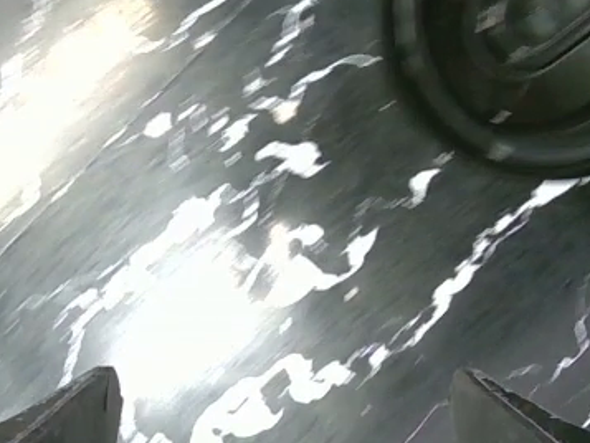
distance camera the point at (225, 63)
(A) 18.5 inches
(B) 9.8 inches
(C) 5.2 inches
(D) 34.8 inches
(B) 9.8 inches
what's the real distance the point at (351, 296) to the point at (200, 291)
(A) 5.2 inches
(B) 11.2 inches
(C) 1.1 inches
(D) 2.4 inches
(D) 2.4 inches
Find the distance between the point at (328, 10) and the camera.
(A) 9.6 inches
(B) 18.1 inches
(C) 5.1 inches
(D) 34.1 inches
(A) 9.6 inches
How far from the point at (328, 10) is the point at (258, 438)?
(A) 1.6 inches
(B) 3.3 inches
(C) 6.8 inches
(C) 6.8 inches
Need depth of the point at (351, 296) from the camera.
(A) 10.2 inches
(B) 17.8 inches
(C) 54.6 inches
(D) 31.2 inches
(A) 10.2 inches
